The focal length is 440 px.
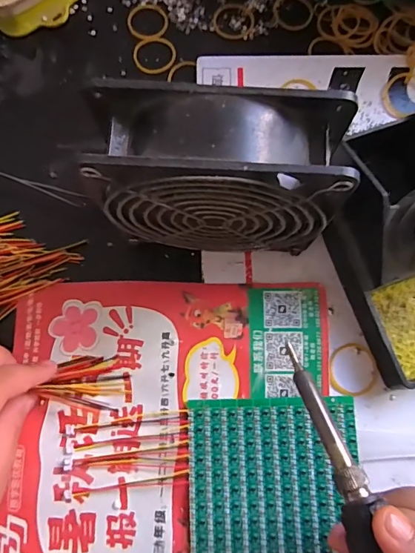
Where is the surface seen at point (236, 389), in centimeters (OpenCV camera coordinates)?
(1.8, 7.0, 27.1)

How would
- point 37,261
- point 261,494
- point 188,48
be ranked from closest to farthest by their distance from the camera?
point 261,494 < point 37,261 < point 188,48

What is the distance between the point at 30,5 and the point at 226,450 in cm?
32.5

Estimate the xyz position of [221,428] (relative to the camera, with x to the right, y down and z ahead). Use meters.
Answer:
(0.008, 0.091, 0.265)

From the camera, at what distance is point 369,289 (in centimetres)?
26.2

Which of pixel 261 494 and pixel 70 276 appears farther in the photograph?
pixel 70 276

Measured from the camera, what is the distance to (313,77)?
1.028 ft

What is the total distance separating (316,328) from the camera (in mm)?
275

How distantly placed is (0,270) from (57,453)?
0.118m

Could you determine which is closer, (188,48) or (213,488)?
(213,488)

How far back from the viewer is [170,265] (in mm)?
292

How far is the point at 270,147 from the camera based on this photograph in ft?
0.612

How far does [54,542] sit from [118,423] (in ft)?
0.242

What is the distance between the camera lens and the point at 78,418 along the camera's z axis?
26.7 cm

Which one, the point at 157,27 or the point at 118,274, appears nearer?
the point at 118,274

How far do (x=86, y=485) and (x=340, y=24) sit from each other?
0.357 m

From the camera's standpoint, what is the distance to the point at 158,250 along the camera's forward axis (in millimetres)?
292

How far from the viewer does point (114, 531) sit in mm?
255

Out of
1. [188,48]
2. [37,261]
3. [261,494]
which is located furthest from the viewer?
[188,48]

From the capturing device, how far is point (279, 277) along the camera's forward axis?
11.23 inches

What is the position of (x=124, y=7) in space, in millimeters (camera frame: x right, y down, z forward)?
(-62, -201, 328)

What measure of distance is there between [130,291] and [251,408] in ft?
0.342

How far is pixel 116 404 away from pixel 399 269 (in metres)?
0.185
